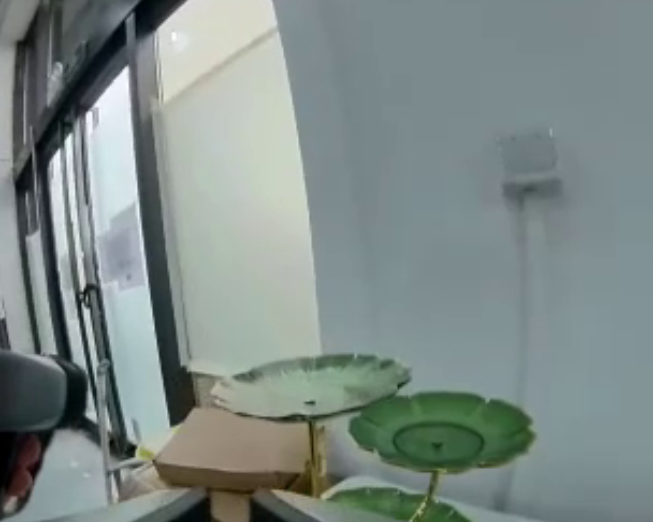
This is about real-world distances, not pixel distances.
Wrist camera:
| range the point at (387,228) to the point at (175,308) | 1.1 m |
| the point at (175,308) depth | 1.3 m |
| larger camera distance the point at (387,228) or the point at (196,207) | the point at (196,207) |
| measured depth of the point at (132,409) | 1.6 m |
